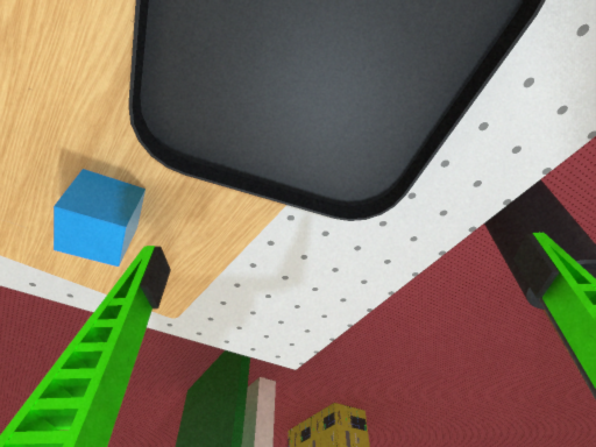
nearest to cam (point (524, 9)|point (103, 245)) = point (524, 9)
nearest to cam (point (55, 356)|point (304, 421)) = point (55, 356)
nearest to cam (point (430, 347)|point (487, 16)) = point (487, 16)
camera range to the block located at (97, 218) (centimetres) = 29.0
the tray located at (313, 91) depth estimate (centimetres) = 27.2
